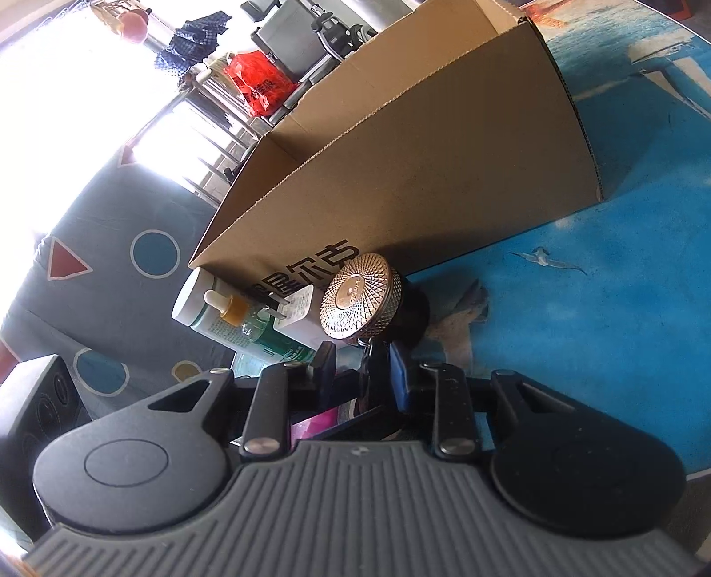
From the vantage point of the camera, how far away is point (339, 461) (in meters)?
0.05

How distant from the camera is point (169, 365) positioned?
3.612 feet

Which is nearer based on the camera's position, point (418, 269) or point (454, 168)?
point (454, 168)

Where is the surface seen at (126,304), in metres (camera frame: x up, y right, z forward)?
(-0.132, -0.897, 1.041)

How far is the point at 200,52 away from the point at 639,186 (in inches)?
69.58

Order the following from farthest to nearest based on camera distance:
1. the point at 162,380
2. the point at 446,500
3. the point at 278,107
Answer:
the point at 278,107, the point at 162,380, the point at 446,500

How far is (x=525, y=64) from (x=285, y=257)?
0.20 metres

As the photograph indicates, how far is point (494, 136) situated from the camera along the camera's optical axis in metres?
0.14

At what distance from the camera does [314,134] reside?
1.284ft

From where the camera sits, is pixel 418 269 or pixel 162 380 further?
pixel 162 380

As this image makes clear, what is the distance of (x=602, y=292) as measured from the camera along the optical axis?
0.424 feet

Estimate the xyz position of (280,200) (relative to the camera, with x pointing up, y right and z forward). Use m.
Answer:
(0.042, -0.048, 0.192)

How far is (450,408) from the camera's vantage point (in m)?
0.07

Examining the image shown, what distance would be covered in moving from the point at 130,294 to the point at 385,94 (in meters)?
1.21

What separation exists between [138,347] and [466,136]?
130.4 cm

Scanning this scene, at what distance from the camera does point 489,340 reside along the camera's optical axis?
0.16 metres

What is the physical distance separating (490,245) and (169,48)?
1.69 meters

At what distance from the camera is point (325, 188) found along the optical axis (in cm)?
18.0

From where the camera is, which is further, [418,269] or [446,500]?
[418,269]

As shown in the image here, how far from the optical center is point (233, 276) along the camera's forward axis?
279 mm

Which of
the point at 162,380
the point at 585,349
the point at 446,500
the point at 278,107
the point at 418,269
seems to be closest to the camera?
the point at 446,500

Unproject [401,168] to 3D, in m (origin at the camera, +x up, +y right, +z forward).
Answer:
(0.051, 0.020, 0.161)

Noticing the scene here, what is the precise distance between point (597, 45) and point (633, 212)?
0.22 metres
